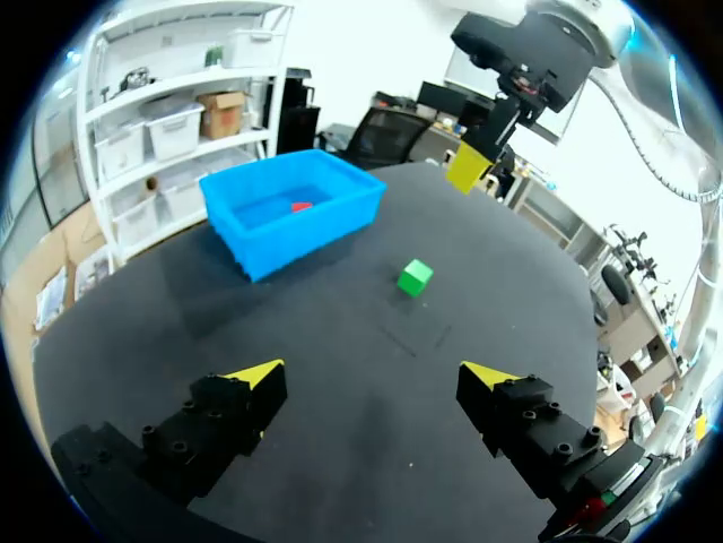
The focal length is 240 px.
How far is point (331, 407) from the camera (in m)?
0.182
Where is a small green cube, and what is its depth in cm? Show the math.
Position in the image: (418, 274)
Endpoints: (406, 291), (424, 264)
Apparent size = sqrt((424 - 406)^2 + (291 - 264)^2) = 32 px
Actual size ≈ 4.1 cm
Distance from the camera = focal length * actual size / apparent size = 240 * 4.1 / 32 = 30.7 cm
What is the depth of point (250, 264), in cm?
22.8
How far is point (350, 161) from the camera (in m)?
1.205
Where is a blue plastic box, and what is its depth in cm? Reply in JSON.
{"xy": [252, 197], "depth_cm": 33.6}
